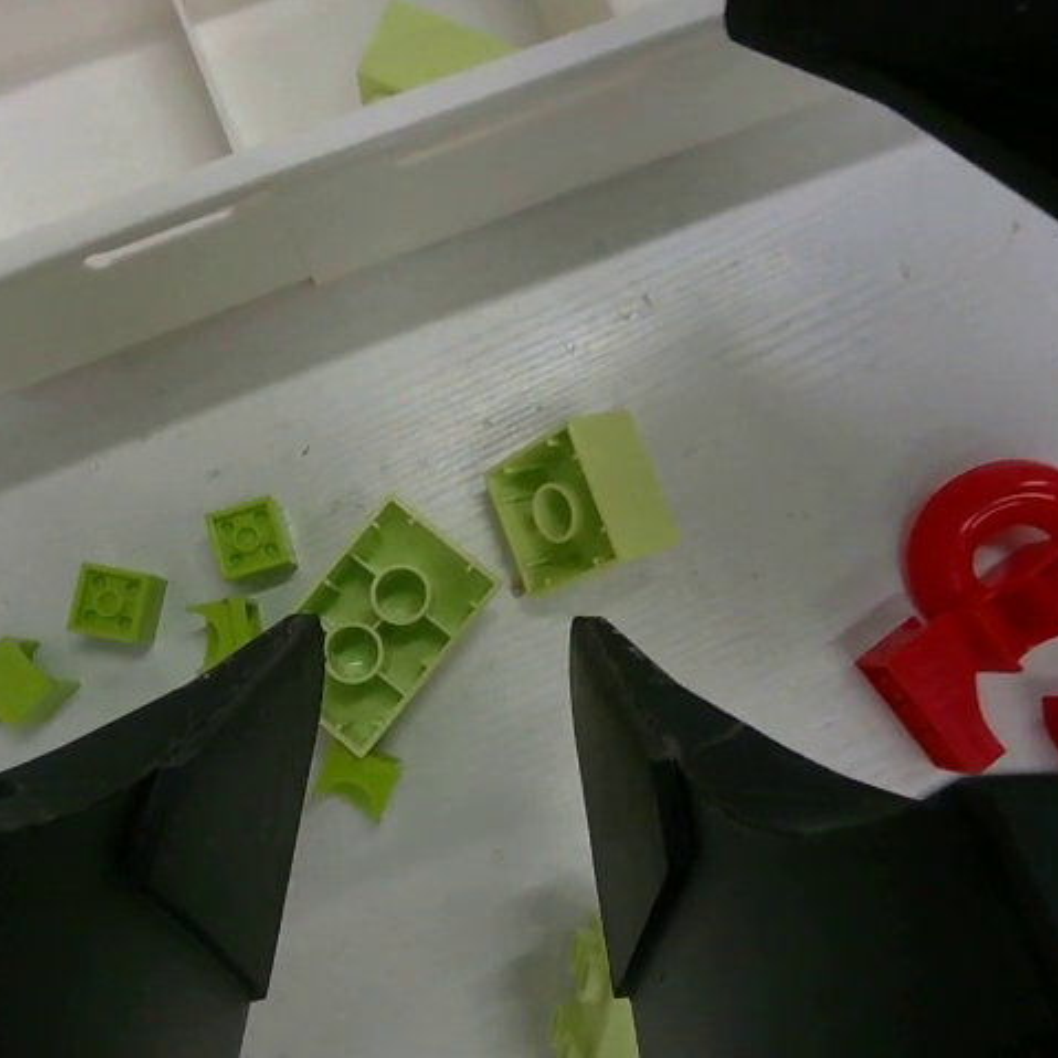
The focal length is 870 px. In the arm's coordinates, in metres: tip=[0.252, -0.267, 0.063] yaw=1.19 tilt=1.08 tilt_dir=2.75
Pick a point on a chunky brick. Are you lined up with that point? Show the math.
Chunky brick: pixel (579, 502)
Going straight down, the gripper lands at: (462, 647)
Gap right in the image: about 0.025 m
Gap up in the image: about 0.030 m
Image right, in the arm's axes = (cos(yaw), sin(yaw)) = (cos(1.19), sin(1.19)) = (0.372, 0.928)
Image up, in the arm's axes = (-sin(yaw), cos(yaw)) = (-0.928, 0.372)
Move = gap right * image right + gap up * image up = 0.025 * (0.372, 0.928) + 0.030 * (-0.928, 0.372) = (-0.019, 0.034) m
New position = tip + move = (0.252, -0.267) + (-0.019, 0.034) = (0.233, -0.233) m
Length of the move = sqrt((-0.019)^2 + 0.034^2) = 0.039 m
Lined up (within 0.02 m)? 0.039 >= 0.02, so no
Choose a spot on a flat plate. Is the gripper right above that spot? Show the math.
Flat plate: pixel (398, 623)
Going straight down, the gripper lands at: (462, 647)
Gap right in the image: about -0.014 m
Gap up in the image: about 0.005 m
Image right, in the arm's axes = (cos(yaw), sin(yaw)) = (cos(1.19), sin(1.19)) = (0.372, 0.928)
Image up, in the arm's axes = (-sin(yaw), cos(yaw)) = (-0.928, 0.372)
Move = gap right * image right + gap up * image up = -0.014 * (0.372, 0.928) + 0.005 * (-0.928, 0.372) = (-0.010, -0.011) m
New position = tip + move = (0.252, -0.267) + (-0.010, -0.011) = (0.242, -0.278) m
Length of the move = sqrt((-0.010)^2 + (-0.011)^2) = 0.015 m
Lined up (within 0.02 m)? 0.015 < 0.02, so yes
